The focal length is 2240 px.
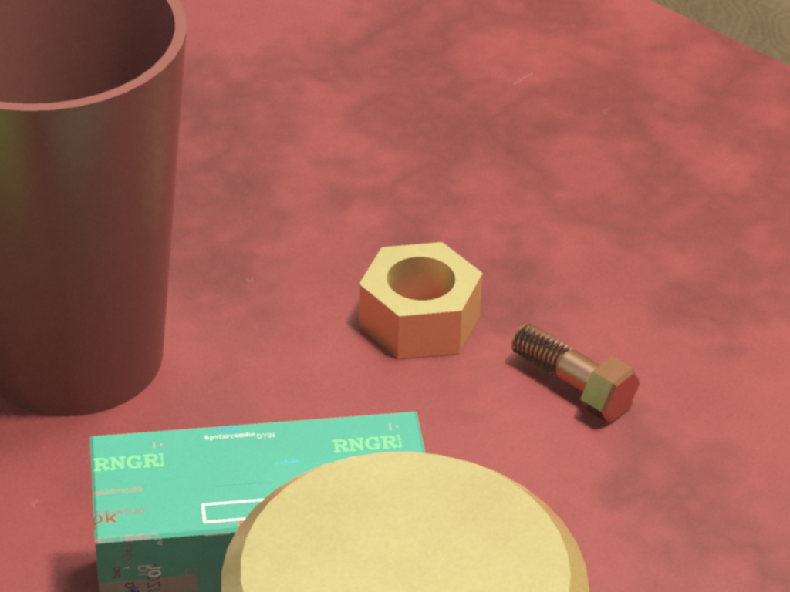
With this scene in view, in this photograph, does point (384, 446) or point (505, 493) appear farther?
point (384, 446)

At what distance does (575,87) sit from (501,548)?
34.3 centimetres

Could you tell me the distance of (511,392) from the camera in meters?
0.650

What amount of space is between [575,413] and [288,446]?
0.112 metres

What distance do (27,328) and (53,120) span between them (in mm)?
78

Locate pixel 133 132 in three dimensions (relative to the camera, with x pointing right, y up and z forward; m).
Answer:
(-0.067, 0.042, 0.574)

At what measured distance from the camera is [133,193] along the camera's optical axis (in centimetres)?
58.9

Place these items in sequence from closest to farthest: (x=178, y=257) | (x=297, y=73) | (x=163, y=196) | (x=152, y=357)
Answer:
(x=163, y=196) < (x=152, y=357) < (x=178, y=257) < (x=297, y=73)

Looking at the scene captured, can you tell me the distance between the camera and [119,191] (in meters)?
0.585

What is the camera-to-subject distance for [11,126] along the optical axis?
0.560 m

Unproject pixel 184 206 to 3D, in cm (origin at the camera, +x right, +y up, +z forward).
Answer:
(-6.7, 2.8, 71.4)

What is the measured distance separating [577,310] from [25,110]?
0.199 metres

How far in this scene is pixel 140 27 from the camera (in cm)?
61.2

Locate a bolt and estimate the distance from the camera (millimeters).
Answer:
(580, 371), 641 millimeters

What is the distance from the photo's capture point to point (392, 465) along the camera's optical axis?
1.540 feet

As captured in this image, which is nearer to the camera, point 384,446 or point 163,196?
point 384,446

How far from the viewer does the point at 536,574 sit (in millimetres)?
447

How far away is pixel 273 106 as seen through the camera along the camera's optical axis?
2.483 feet
